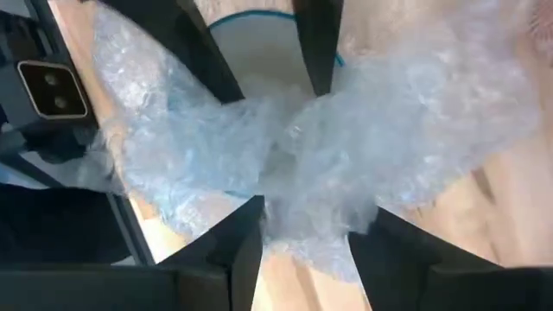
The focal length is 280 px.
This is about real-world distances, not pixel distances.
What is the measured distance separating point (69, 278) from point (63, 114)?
0.784 feet

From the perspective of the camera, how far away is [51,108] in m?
0.212

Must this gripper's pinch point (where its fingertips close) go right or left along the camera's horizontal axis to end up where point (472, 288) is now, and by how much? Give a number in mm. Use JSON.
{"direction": "right", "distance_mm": 22}

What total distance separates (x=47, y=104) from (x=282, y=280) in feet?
0.793

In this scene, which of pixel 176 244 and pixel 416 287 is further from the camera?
pixel 176 244

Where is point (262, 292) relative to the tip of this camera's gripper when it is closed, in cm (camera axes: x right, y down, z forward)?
(-2.4, 11.0, 15.5)

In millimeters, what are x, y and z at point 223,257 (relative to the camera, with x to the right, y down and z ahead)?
(-11, 22, 60)

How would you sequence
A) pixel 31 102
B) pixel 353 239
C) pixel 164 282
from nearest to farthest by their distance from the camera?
pixel 164 282, pixel 353 239, pixel 31 102

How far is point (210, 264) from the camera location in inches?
2.23

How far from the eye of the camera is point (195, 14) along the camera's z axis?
0.110m

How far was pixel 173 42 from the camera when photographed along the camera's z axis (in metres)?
0.113

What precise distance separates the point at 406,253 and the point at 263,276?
221 millimetres

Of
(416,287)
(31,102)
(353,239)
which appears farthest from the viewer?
(31,102)

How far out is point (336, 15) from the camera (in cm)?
11.7

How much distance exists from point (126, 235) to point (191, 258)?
25.5cm

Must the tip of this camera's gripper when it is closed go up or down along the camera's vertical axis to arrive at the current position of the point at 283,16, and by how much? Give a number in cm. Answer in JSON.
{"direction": "up", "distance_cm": 13.3}

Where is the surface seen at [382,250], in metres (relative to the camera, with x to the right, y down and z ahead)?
(0.029, 0.025, 0.076)

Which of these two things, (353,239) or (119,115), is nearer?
(353,239)

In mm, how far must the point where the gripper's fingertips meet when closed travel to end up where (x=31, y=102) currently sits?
216

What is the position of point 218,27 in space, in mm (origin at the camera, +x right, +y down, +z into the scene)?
(-49, -109, 235)

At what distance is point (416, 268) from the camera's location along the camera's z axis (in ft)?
0.202

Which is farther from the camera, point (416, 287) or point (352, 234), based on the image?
point (352, 234)

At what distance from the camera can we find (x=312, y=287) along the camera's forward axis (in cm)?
25.9

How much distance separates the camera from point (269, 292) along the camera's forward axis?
0.866 ft

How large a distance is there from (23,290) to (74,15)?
28.9cm

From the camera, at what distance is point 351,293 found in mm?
253
